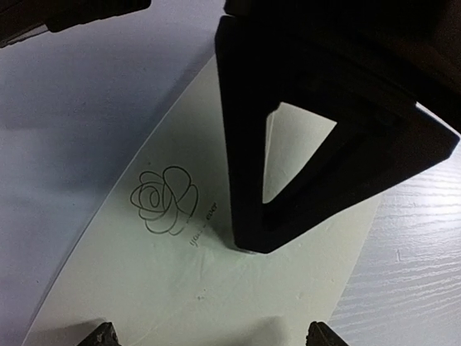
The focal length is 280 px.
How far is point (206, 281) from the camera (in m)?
0.102
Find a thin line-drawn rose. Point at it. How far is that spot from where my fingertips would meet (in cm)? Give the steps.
Where the fingertips would meet: at (213, 340), depth ≈ 9.3 cm
Thin line-drawn rose: at (166, 198), depth ≈ 10.4 cm
Forward = object depth - fingertip depth = 10.4 - 9.3 = 1.1 cm
Right of the fingertips ≈ -1.8 cm
Down from the fingertips ≈ -5.1 cm
Distance = √(forward² + right² + down²) = √(1.1² + (-1.8)² + (-5.1)²) = 5.5 cm
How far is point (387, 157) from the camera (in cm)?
6.1
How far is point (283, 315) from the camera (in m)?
0.107
